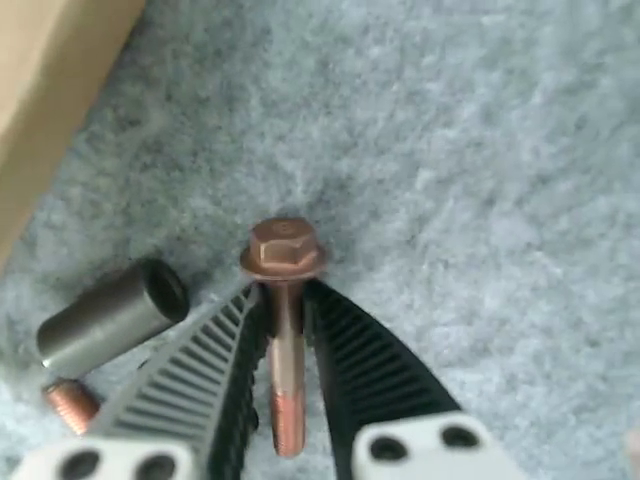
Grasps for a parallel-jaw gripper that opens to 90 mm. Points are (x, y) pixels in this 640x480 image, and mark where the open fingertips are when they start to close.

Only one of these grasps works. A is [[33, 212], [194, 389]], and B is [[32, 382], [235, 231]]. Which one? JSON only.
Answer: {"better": "B", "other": "blocked"}

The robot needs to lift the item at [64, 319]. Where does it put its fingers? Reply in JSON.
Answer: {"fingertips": [[68, 247], [167, 363]]}

